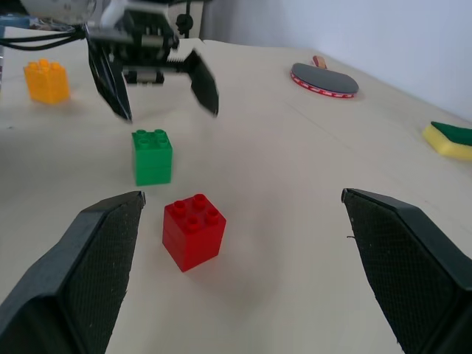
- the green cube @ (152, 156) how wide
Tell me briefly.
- Around 3.2 cm across.
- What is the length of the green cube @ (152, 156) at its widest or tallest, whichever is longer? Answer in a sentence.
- I make the green cube @ (152, 156) about 4.7 cm.
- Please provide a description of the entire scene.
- The photo shows a pale tabletop with a red, a green and an orange studded block on it, viewed between two dark gripper fingers. A second dark gripper is visible at the upper left, near the green block. Towards the back lie a flat grey item with a red edge and, at the right, a yellow and green item resembling a sponge.
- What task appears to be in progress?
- Robotic grippers appear to be handling or preparing to pick up coloured blocks on a table.
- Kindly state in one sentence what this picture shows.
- The picture shows robotic grippers above a light-coloured table on which several coloured toy blocks and a few other items are placed.
